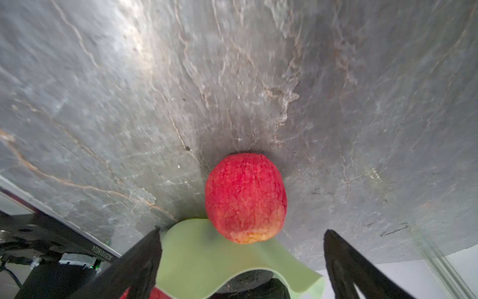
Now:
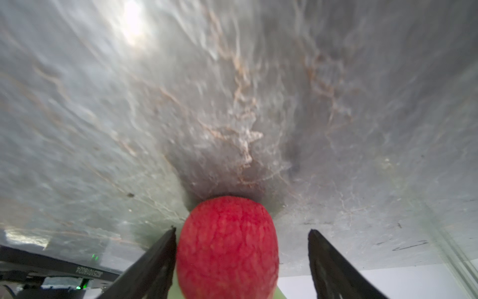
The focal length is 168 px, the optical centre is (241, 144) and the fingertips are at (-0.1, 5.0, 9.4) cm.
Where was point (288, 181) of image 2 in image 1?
[307, 142]
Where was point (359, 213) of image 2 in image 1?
[355, 183]
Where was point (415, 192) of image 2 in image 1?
[398, 161]
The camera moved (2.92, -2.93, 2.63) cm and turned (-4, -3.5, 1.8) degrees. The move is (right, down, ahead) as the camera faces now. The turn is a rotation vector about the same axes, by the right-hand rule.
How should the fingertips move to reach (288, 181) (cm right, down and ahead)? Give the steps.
Match in image 1: (307, 142)
Lens distortion: small
Corrected for the turn = (307, 142) rotated by (4, 3.5, -1.8) degrees = (319, 128)
Parallax in y = 128 - 181 = -53 px
Pixels from centre = 128 - 144 = -16 px
Depth = (focal length × move down - pixels from centre × move ahead) / parallax = (168 × (-2.93) - (-16) × 2.63) / (-53) = (-492.24 - (-42.08)) / (-53) = -450.16 / (-53) = 8.5 cm
Right of the camera = (x - centre x) × depth / focal length = (288 - 241) × 8.5 / 168 = 2.4 cm
Down from the camera = (y - centre y) × depth / focal length = (181 - 144) × 8.5 / 168 = 1.9 cm
From the fingertips = (right, down, depth) - fingertips = (2.4, 1.9, 8.5) - (-0.1, 5.0, 9.4) = (2.5, -3.1, -0.9) cm
Would the fingertips close on that exact spot? no
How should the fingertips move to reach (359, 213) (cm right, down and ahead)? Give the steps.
Match in image 1: (355, 183)
Lens distortion: small
Corrected for the turn = (355, 183) rotated by (4, 3.5, -1.8) degrees = (370, 168)
Parallax in y = 168 - 213 = -45 px
Pixels from centre = 168 - 144 = 24 px
Depth = (focal length × move down - pixels from centre × move ahead) / parallax = (168 × (-2.93) - 24 × 2.63) / (-45) = (-492.24 - 63.12) / (-45) = -555.36 / (-45) = 12.3 cm
Right of the camera ≈ 8.7 cm
Down from the camera ≈ 4.8 cm
From the fingertips = (right, down, depth) - fingertips = (8.7, 4.8, 12.3) - (-0.1, 5.0, 9.4) = (8.8, -0.2, 2.9) cm
Would the fingertips close on that exact spot? no
